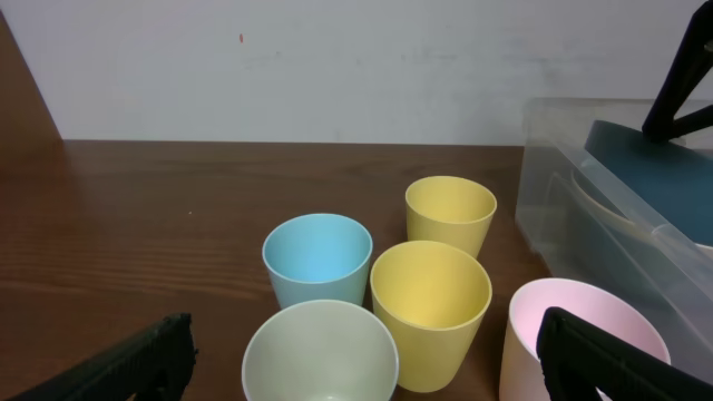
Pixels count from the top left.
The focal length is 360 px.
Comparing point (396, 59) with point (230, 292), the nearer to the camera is point (230, 292).
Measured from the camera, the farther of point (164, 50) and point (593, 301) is point (164, 50).
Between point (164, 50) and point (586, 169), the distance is 0.574 metres.
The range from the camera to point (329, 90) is 0.562 metres.
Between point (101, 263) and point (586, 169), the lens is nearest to point (586, 169).
